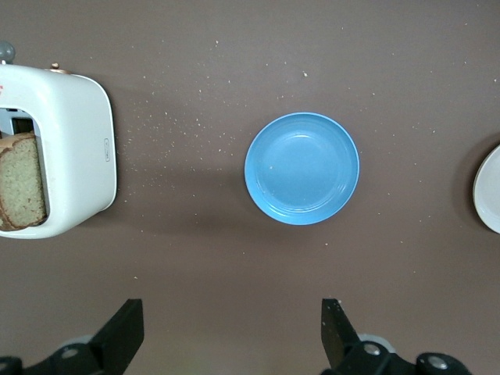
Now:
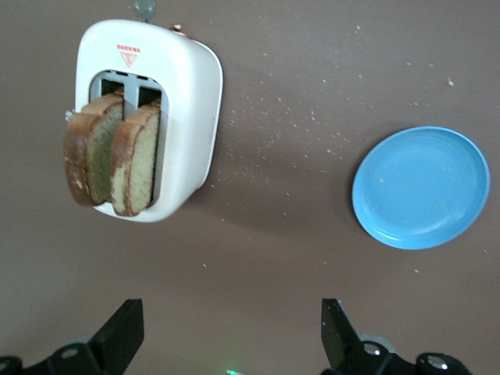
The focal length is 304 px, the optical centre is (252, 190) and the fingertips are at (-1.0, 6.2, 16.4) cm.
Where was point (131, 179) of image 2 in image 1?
[3, 195]
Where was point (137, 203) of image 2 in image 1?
[20, 217]
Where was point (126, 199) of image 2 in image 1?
[1, 213]
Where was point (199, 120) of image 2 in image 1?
[81, 139]
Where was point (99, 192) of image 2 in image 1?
out of view
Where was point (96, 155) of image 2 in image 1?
out of view
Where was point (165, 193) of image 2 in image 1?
[55, 207]
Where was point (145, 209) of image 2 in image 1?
[37, 224]
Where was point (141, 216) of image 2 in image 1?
[32, 232]
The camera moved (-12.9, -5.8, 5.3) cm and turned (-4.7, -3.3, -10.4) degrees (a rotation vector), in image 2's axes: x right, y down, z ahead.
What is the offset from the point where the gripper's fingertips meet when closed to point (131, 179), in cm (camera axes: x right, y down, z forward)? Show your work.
In image 1: (3, 195)
Lens distortion: small
With the camera's turn undone = (3, 195) rotated by (4.7, 3.3, 10.4) degrees = (34, 129)
Disparity in x = 34 - 131 = -97 px
Pixels from centre = 34 - 252 = -218 px
Depth = (focal length × move right - pixels from centre × move ahead) / disparity = (304 × (-12.9) - (-218) × 5.3) / (-97) = (-3921.6 - (-1155.4)) / (-97) = -2766.2 / (-97) = 28.5 cm
Right of the camera ≈ -11.5 cm
Down from the camera ≈ -1.0 cm
From the fingertips = (right, down, depth) - fingertips = (-11.5, -1.0, 28.5) - (-1.0, 6.2, 16.4) = (-10.5, -7.2, 12.1) cm
Between the fingers? no
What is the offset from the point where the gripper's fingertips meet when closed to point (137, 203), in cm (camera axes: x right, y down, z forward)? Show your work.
In image 1: (20, 217)
Lens distortion: small
With the camera's turn undone = (20, 217) rotated by (4.7, 3.3, 10.4) degrees = (47, 152)
Disparity in x = 47 - 137 = -90 px
Pixels from centre = 47 - 252 = -205 px
Depth = (focal length × move right - pixels from centre × move ahead) / disparity = (304 × (-12.9) - (-205) × 5.3) / (-90) = (-3921.6 - (-1086.5)) / (-90) = -2835.1 / (-90) = 31.5 cm
Right of the camera = (x - centre x) × depth / focal length = (137 - 252) × 31.5 / 304 = -11.9 cm
Down from the camera = (y - centre y) × depth / focal length = (203 - 190) × 31.5 / 304 = 1.3 cm
From the fingertips = (right, down, depth) - fingertips = (-11.9, 1.3, 31.5) - (-1.0, 6.2, 16.4) = (-10.9, -4.9, 15.1) cm
Between the fingers? no
